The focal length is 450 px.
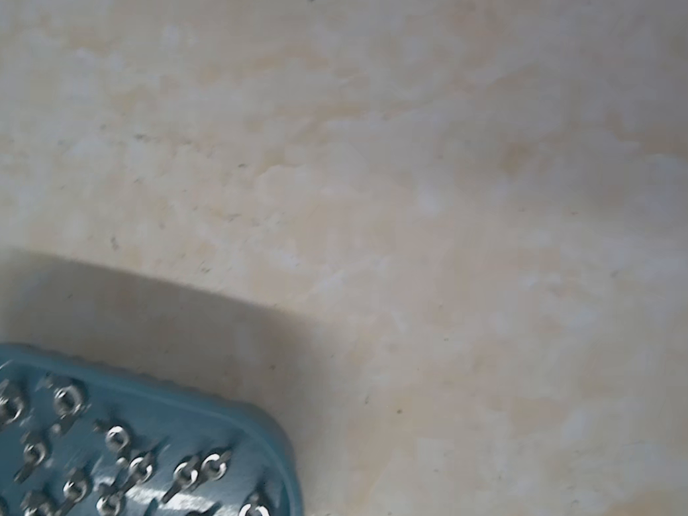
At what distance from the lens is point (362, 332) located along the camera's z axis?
0.27 meters

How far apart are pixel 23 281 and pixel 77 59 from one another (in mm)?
138

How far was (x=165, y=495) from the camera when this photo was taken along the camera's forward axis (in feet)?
0.83

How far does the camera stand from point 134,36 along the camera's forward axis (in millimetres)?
278

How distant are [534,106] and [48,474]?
1.199ft

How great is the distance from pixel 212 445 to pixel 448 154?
21.5 centimetres

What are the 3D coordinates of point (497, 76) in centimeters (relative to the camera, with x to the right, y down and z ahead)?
(8.4, -9.3, 27.1)

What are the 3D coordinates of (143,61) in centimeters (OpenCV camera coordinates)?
(-12.7, -11.3, 27.7)

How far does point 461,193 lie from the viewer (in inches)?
10.55

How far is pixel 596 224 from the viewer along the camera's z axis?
0.27 metres

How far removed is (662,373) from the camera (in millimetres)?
260

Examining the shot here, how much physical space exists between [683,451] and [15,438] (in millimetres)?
404

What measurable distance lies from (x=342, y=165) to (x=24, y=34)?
0.731ft

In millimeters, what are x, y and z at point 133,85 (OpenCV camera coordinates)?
(-134, -100, 277)

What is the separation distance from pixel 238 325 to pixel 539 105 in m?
0.21

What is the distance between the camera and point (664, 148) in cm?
26.7

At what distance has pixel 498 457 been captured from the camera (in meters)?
0.26

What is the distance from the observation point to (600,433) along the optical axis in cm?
25.9
